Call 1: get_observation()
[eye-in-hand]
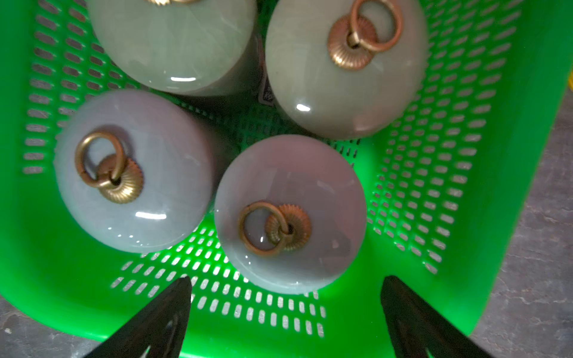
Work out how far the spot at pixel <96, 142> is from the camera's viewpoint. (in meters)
It's about 0.097 m away.
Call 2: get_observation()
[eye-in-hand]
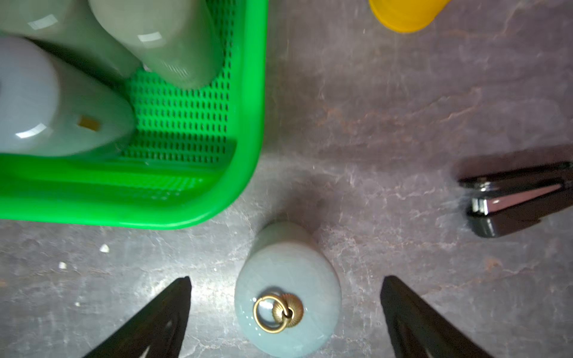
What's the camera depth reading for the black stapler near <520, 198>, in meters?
That's 0.221 m.
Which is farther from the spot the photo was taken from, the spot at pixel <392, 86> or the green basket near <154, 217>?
The farther one is the spot at pixel <392, 86>.
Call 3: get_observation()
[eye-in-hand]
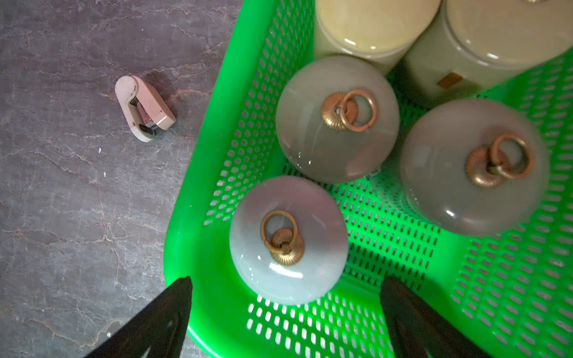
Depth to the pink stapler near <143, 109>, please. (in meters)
The depth is 0.230 m.
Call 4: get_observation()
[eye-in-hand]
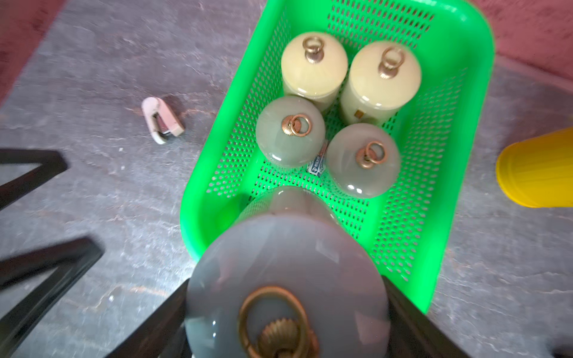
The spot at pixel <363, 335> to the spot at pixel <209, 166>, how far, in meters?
Roughly 0.200 m in a straight line.
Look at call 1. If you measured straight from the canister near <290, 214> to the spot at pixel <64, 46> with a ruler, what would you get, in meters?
Roughly 0.153 m in a straight line.
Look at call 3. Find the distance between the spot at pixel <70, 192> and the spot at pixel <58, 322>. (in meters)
Straight line: 0.154 m.
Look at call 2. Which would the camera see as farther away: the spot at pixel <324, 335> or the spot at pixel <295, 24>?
The spot at pixel <295, 24> is further away.
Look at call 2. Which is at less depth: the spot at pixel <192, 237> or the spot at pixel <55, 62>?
The closer one is the spot at pixel <55, 62>.
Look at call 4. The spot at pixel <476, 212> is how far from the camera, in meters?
The depth is 0.295 m.
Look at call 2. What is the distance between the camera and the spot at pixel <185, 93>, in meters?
The spot at pixel <185, 93> sits about 0.237 m away.
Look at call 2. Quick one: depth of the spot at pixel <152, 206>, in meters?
Roughly 0.141 m from the viewpoint.
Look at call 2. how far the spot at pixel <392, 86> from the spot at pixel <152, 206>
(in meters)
approx 0.277 m
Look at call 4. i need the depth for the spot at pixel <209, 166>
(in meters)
It's 0.226 m away.
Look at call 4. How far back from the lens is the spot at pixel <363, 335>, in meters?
0.071 m from the camera.
